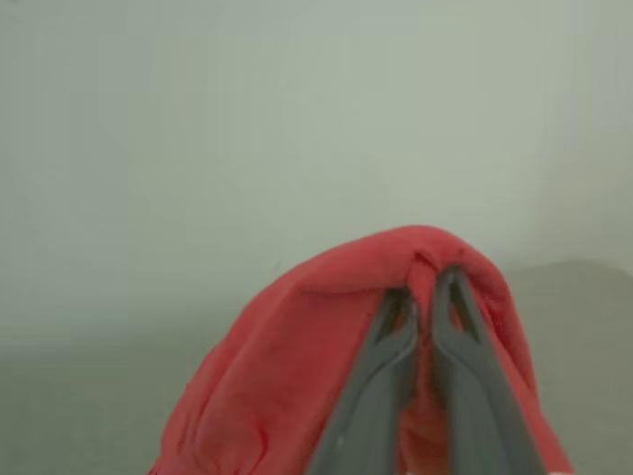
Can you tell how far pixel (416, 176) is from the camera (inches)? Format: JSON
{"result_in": 23.6}

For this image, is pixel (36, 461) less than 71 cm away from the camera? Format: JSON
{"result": true}

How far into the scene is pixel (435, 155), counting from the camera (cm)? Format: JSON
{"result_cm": 59.3}

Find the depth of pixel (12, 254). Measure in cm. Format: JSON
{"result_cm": 50.3}

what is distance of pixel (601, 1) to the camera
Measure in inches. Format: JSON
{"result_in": 21.2}

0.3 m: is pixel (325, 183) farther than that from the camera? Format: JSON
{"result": true}

